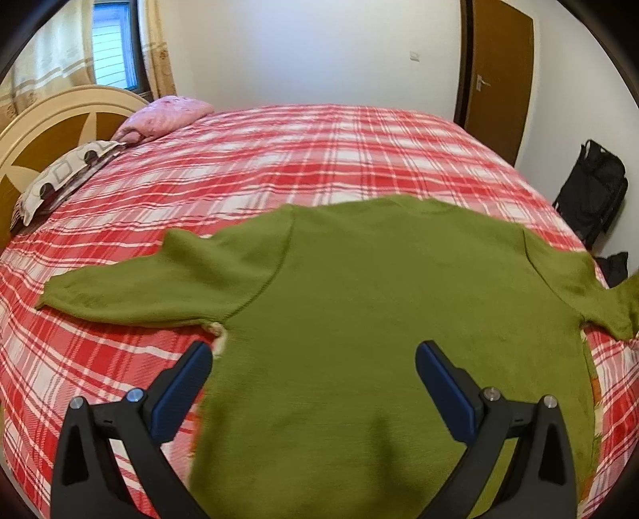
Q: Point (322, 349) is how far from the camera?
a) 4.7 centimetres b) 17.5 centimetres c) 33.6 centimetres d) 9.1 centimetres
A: b
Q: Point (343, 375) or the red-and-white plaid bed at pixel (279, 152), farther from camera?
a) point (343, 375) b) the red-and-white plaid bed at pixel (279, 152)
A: b
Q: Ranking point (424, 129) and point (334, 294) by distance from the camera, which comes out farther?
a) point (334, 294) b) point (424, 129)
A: b
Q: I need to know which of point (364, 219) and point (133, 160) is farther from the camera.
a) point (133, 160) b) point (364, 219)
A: a
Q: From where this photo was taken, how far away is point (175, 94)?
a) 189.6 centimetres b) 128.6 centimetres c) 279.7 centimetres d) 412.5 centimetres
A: b
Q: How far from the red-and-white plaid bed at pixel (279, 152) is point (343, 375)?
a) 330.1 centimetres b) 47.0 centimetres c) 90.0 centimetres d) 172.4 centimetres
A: b
